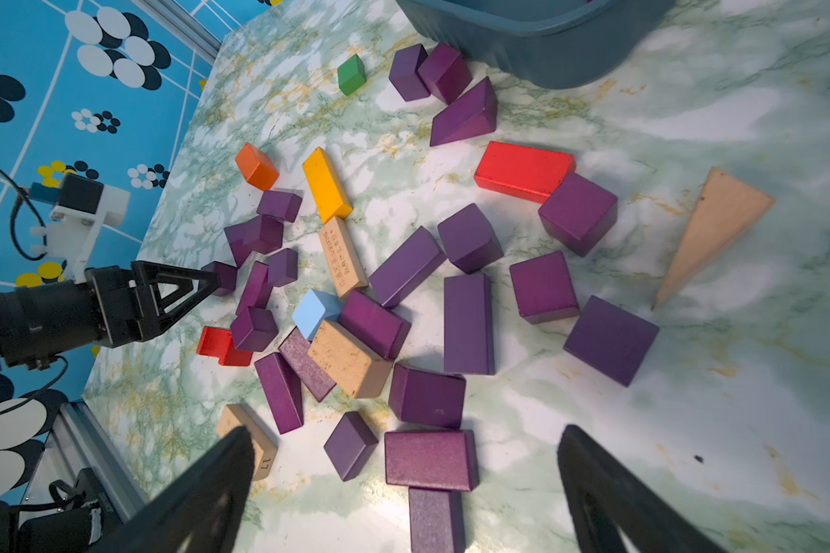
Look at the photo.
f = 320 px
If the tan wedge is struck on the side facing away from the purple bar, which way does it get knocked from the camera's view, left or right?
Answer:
left
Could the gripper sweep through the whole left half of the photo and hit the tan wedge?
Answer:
no
